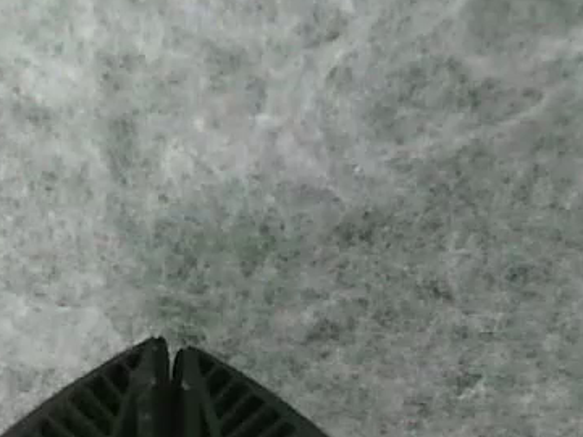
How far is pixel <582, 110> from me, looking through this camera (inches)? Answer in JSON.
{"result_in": 5.6}
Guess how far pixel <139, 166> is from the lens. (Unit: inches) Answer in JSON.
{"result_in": 5.0}
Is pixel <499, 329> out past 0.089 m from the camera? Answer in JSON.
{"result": true}
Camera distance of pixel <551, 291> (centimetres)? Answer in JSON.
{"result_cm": 14.5}
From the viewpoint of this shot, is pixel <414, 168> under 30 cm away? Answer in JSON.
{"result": true}
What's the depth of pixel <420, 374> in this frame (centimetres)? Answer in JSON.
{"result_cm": 14.2}
